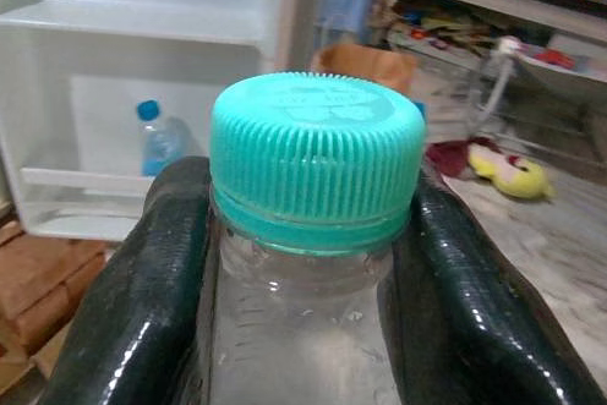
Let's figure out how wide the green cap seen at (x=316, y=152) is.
~3.0 cm
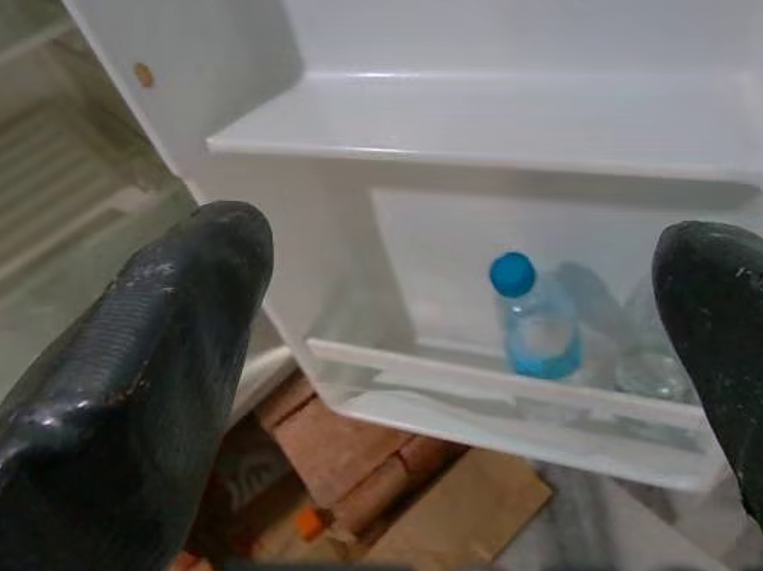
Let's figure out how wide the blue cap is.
~2.9 cm
